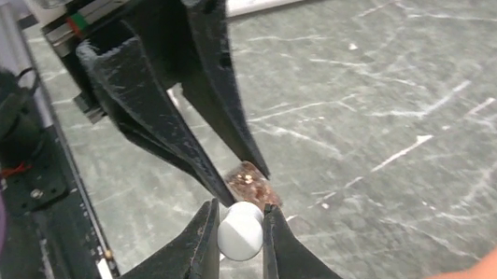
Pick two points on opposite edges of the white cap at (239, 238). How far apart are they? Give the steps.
Actual size ≈ 2.0 cm
Endpoints: (239, 260), (241, 202)
Apparent size = sqrt((241 - 239)^2 + (260 - 202)^2) = 58 px
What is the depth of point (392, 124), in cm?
55.1
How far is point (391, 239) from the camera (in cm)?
48.1
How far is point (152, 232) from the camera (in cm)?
50.1
